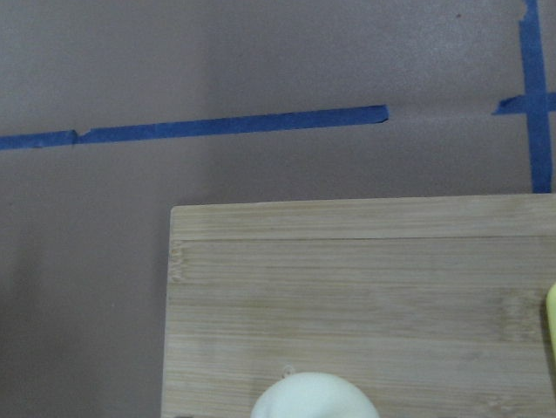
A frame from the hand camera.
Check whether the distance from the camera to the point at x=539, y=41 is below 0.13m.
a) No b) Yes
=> a
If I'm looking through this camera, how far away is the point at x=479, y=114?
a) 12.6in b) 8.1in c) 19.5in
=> b
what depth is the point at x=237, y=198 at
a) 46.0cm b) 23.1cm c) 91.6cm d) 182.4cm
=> b
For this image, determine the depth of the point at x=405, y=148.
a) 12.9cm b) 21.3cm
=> b
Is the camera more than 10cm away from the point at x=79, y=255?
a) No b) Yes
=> b
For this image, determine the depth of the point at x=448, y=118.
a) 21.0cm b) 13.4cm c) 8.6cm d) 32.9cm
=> a
